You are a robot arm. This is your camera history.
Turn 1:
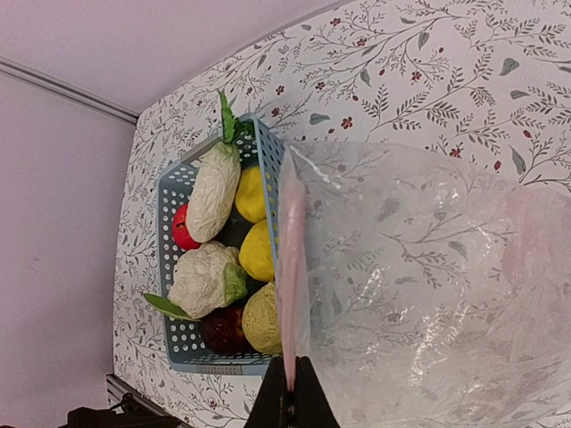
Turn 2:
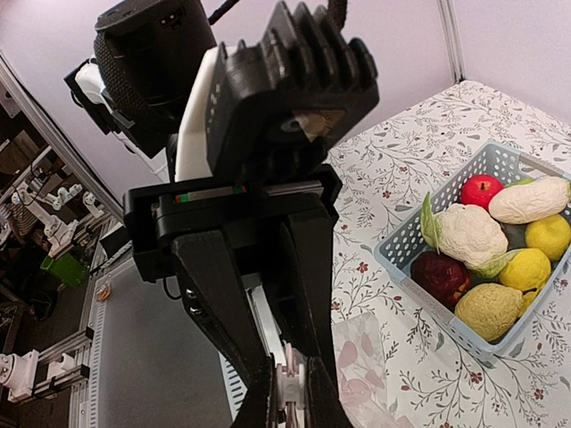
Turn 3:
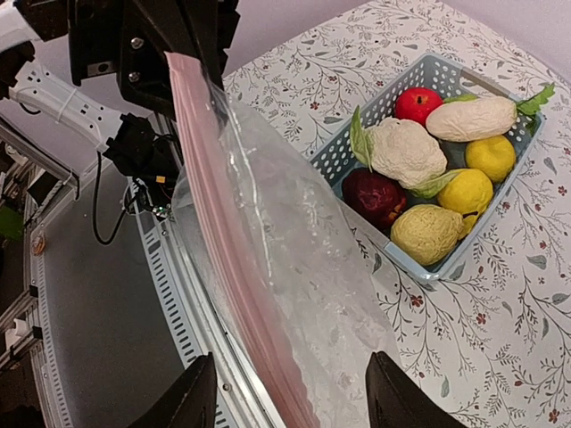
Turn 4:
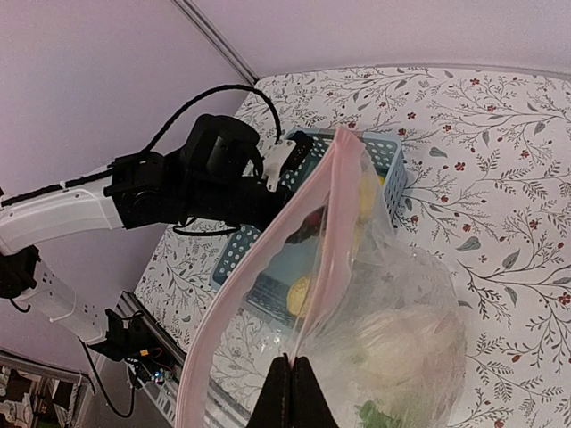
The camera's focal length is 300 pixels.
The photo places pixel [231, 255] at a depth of 46.8 centimeters.
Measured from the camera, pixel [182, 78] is 73.4 centimeters away.
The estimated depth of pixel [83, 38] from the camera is 51.1 centimeters.
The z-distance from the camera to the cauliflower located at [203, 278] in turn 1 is 33.5 centimeters.
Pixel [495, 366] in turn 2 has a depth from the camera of 28.0 centimeters.
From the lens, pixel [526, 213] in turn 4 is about 31.7 centimeters away.
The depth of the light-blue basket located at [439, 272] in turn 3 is 27.0 centimeters.
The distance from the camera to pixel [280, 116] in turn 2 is 7.1 centimeters.
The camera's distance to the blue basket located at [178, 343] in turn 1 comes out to 37.4 centimeters.
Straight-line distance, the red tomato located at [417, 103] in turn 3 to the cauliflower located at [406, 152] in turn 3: 10.6 centimeters.
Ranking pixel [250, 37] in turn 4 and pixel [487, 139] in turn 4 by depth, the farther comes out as pixel [250, 37] in turn 4.
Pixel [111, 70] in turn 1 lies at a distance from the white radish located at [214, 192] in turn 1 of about 52.9 centimeters.
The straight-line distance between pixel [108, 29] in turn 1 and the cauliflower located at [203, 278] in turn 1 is 53.7 centimeters.
